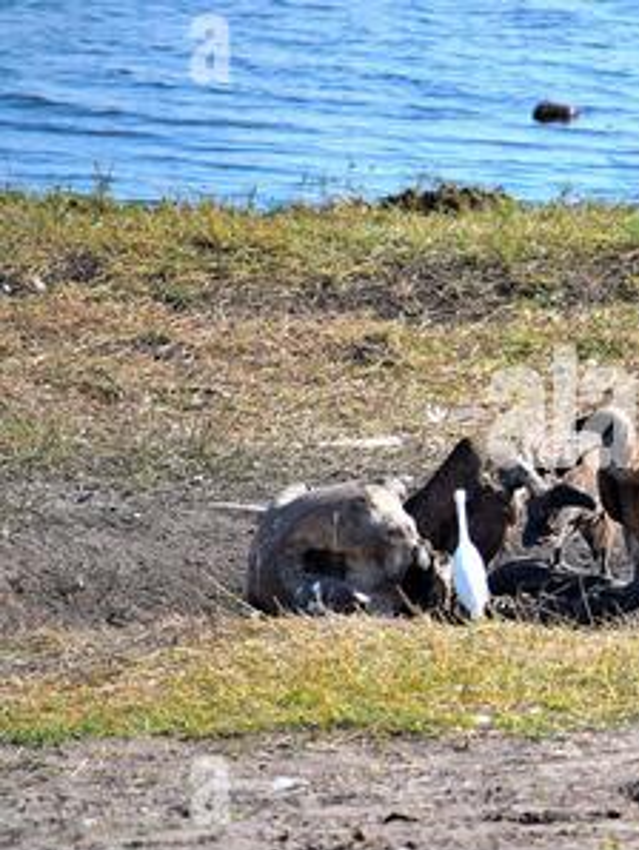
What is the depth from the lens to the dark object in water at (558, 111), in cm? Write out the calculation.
Edge pixels: (531, 112), (579, 112)
True size across the view: about 37.5 cm
Apparent size = 579 - 531 = 48 px
Focal length: about 5410 px
Distance from the camera = focal length * true size / apparent size = 5410 * 37.5 / 48 = 4226.6 cm
